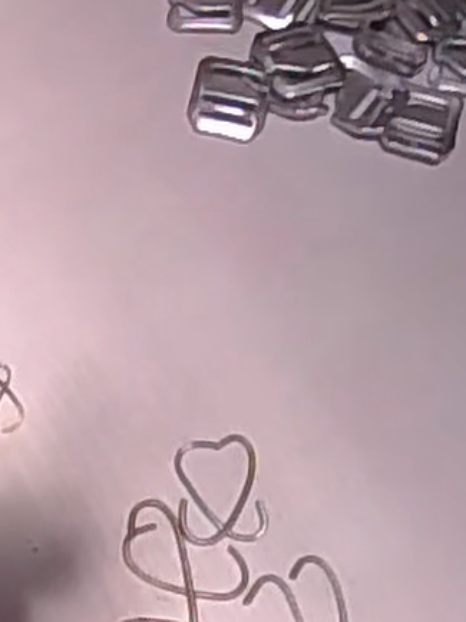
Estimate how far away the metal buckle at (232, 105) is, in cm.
40.1
